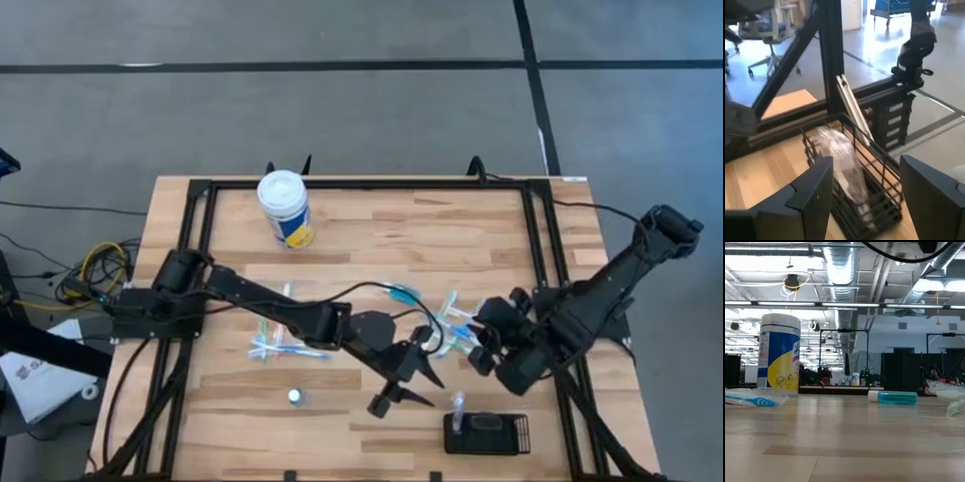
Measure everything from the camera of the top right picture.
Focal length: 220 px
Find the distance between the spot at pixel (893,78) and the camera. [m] Looks like 0.596 metres.
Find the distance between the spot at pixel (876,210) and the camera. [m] Looks like 0.295 metres.
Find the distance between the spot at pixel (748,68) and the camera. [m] Looks like 2.985 metres.
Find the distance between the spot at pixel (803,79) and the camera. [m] Looks like 2.654 metres.
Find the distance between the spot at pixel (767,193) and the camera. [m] Looks like 0.344 metres.
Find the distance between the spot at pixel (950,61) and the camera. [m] Looks like 3.015 metres.
